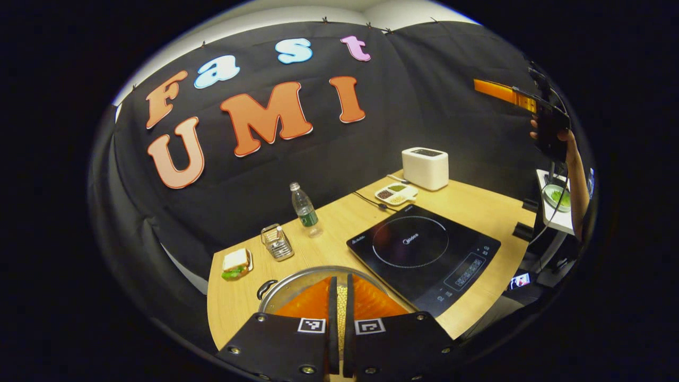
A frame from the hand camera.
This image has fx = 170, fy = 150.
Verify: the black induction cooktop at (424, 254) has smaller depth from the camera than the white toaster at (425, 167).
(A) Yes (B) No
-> A
